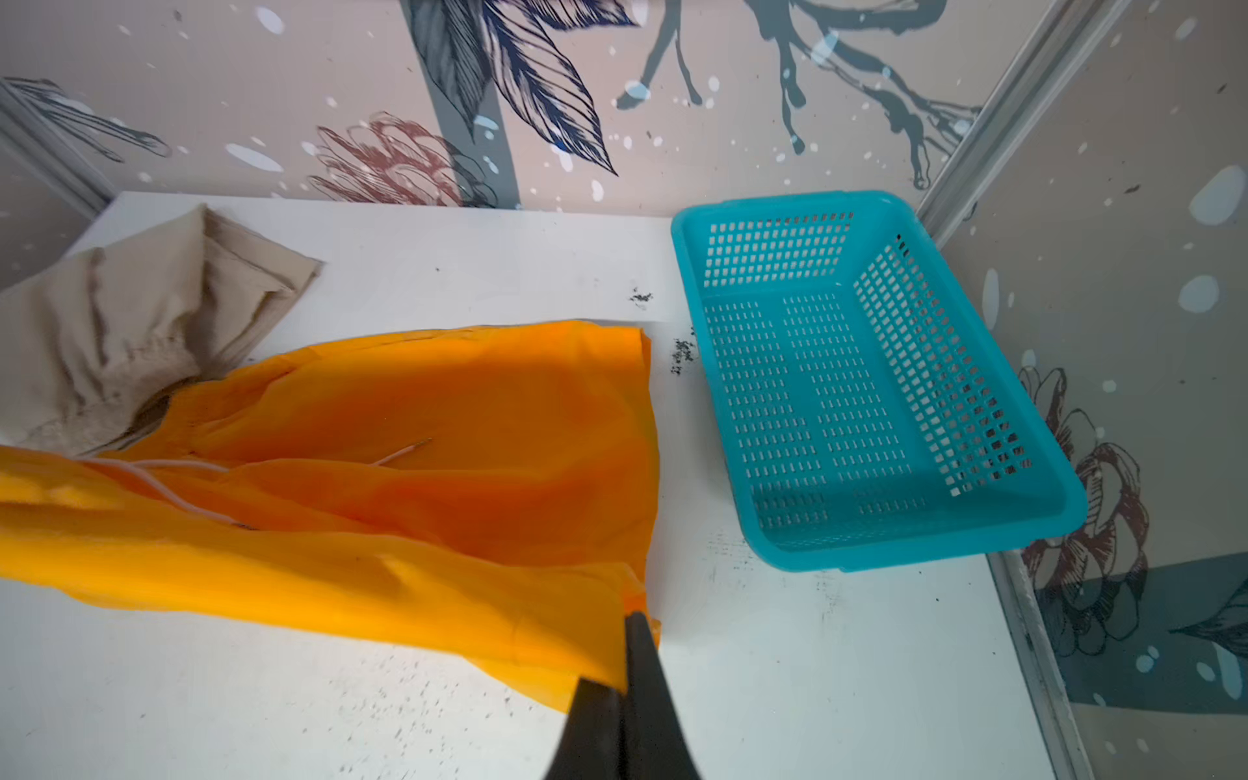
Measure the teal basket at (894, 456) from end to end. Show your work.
Actual span ≈ 35.7 cm
Opposite edges: (837, 192), (925, 560)
Span in pixels = sqrt((925 - 837)^2 + (560 - 192)^2) = 378 px
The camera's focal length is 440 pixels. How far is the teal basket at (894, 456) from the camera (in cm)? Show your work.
Distance from the camera = focal length * actual span / span in pixels = 440 * 35.7 / 378 = 41.6 cm
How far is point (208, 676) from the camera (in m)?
0.360
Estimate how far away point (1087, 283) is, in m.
0.386
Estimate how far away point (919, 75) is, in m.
0.472
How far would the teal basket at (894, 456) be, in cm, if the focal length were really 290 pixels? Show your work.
Distance from the camera = focal length * actual span / span in pixels = 290 * 35.7 / 378 = 27.4 cm
